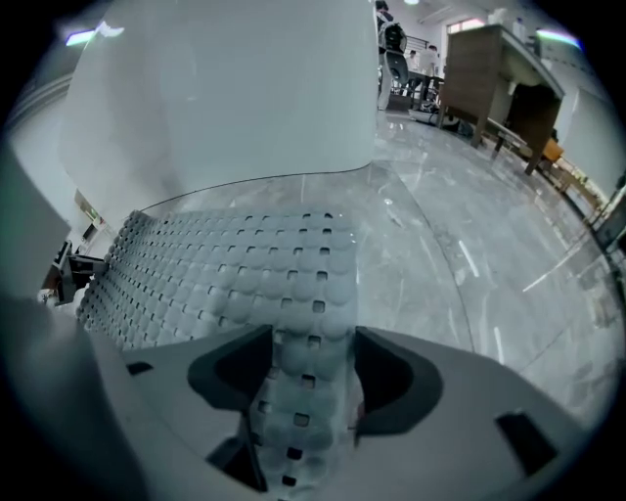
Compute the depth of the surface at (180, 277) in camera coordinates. 6.2 inches
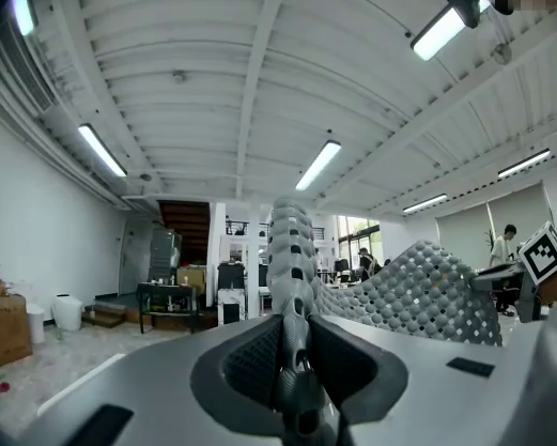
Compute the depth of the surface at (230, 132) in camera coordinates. 75.2 inches
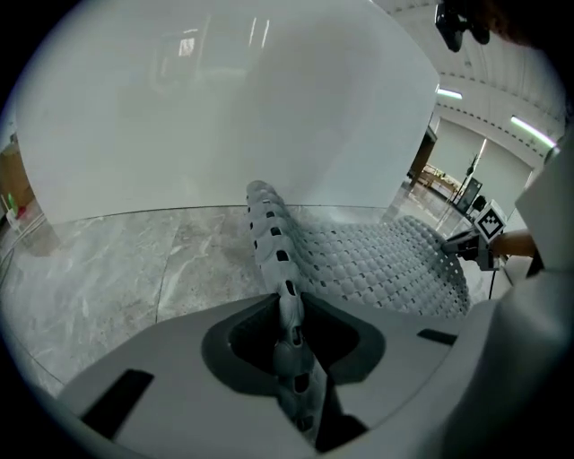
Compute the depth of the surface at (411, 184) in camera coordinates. 53.3 inches
